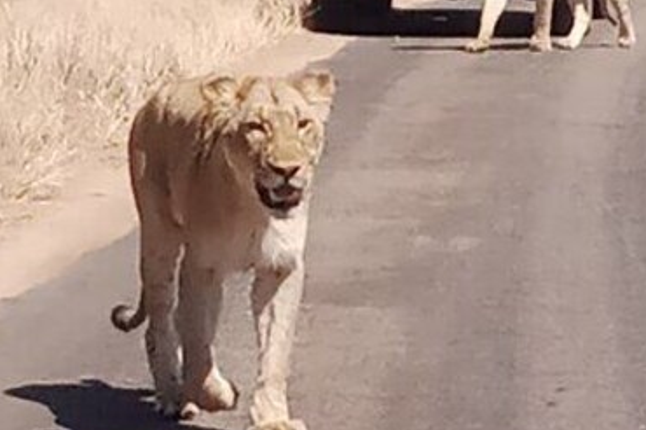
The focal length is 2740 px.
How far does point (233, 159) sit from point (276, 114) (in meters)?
0.20

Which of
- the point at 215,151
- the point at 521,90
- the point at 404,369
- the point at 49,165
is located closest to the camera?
the point at 215,151

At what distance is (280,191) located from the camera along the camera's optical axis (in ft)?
22.3

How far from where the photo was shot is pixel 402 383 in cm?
832

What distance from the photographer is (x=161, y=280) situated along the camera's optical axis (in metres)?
7.62

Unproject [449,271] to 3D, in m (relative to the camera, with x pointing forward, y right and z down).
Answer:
(10.20, 0.47, 0.21)

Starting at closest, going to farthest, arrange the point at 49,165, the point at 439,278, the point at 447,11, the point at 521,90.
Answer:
the point at 439,278 → the point at 49,165 → the point at 521,90 → the point at 447,11

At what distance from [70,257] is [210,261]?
327 cm

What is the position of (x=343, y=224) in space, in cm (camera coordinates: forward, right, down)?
(1127, 8, 4)

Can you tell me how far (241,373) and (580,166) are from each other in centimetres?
467

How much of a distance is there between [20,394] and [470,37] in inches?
438

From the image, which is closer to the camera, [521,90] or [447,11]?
[521,90]

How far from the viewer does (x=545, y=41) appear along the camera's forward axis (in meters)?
17.6

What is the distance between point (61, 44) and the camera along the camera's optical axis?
1537 cm

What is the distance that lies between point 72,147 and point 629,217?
2927 mm

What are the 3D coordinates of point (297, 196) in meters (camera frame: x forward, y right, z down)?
(6.83, -0.06, -0.05)

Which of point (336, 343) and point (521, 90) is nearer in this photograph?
point (336, 343)

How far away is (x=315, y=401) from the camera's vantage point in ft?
26.5

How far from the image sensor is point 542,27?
1750 centimetres

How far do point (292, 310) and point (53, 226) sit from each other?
4077 millimetres

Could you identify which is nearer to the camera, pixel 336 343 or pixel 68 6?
pixel 336 343

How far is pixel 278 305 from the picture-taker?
7.18m

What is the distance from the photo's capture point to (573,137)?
13769 mm
